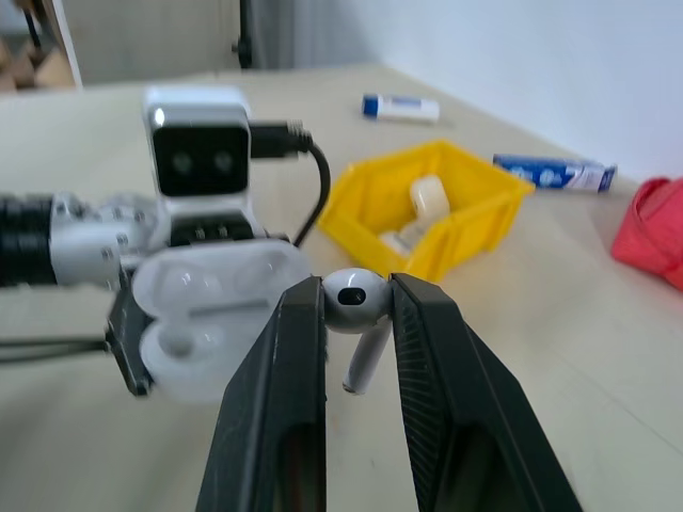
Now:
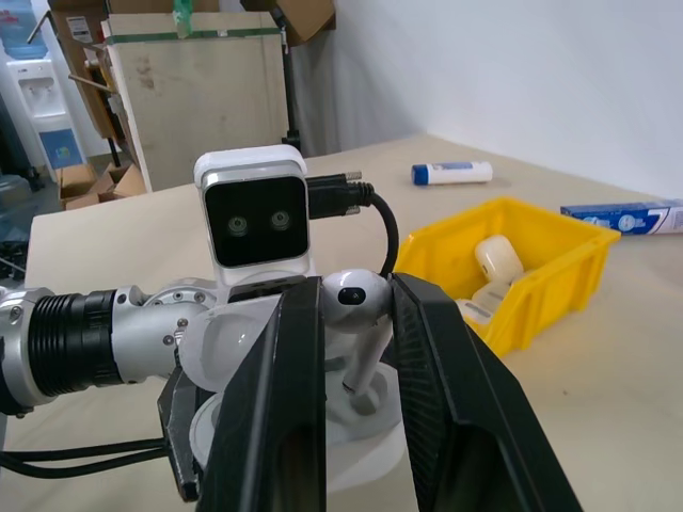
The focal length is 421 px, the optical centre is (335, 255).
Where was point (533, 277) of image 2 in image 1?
[452, 219]
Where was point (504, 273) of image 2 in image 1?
[431, 211]
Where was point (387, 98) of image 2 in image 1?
[348, 17]
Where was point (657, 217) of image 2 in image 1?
[573, 174]
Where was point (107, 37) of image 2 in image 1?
out of view
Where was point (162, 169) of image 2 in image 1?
[93, 58]
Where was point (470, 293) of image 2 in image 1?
[399, 226]
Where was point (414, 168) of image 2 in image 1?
[365, 97]
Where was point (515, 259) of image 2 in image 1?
[444, 199]
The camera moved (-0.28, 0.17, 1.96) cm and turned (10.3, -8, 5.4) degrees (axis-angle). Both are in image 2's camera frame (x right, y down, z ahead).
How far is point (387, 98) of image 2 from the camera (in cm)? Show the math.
Same point in image 1: (348, 17)
Lens distortion: small
Corrected for the turn = (348, 17) rotated by (-10.3, 8, -5.4) degrees = (386, 104)
Shift in y = 104 − 98 = 6 px, too small to triangulate
Depth ≈ 98.5 cm
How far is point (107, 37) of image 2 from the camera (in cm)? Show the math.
Same point in image 1: out of view, so can't triangulate
Depth ≈ 87.8 cm
